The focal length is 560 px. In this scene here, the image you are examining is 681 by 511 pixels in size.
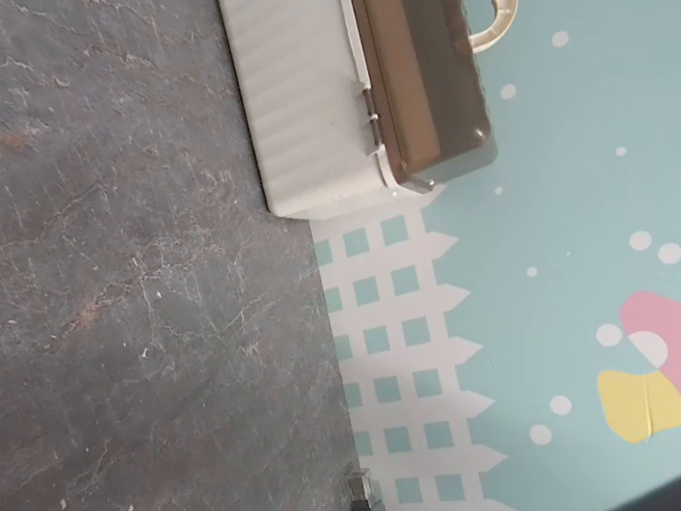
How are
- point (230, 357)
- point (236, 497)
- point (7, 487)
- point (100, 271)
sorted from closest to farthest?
point (7, 487)
point (100, 271)
point (236, 497)
point (230, 357)

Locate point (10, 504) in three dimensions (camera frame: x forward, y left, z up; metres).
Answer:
(0.224, 0.152, -0.108)

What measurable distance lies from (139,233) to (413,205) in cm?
42.0

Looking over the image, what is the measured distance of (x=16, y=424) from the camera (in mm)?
240

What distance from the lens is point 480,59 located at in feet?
2.383

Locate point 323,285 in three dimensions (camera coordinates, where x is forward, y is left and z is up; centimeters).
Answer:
(76.1, 2.8, -3.9)

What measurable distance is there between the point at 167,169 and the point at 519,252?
0.422 metres

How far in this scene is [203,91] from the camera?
0.534 metres

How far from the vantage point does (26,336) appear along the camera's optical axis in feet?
0.855

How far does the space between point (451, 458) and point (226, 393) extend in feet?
1.209

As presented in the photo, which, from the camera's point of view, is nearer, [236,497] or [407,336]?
[236,497]

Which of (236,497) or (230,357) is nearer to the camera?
(236,497)

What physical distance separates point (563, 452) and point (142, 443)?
0.506m

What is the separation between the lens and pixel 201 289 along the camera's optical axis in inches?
17.34

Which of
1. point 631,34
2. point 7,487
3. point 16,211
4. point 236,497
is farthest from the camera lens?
point 631,34

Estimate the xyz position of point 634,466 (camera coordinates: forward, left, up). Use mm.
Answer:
(650, -294, -209)

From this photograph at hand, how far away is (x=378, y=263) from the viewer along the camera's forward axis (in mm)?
743

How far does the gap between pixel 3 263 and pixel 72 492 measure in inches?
4.65

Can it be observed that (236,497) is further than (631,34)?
No

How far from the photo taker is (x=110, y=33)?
0.410 metres

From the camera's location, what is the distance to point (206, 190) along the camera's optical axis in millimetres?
491

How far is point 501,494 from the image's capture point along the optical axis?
68.4 cm

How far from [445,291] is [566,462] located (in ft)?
0.710
